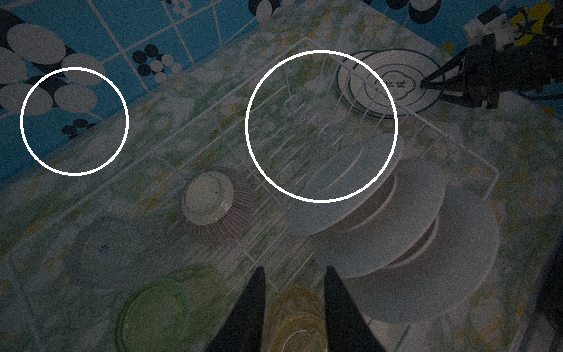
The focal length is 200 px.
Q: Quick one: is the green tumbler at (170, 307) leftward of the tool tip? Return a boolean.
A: True
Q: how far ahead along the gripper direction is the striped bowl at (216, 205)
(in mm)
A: 142
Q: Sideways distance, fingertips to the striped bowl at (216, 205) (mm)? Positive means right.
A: -96
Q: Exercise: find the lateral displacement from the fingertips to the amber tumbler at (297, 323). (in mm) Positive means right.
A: 4
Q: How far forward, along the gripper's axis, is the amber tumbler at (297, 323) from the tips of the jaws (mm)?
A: 40
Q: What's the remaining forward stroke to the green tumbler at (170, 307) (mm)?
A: 48
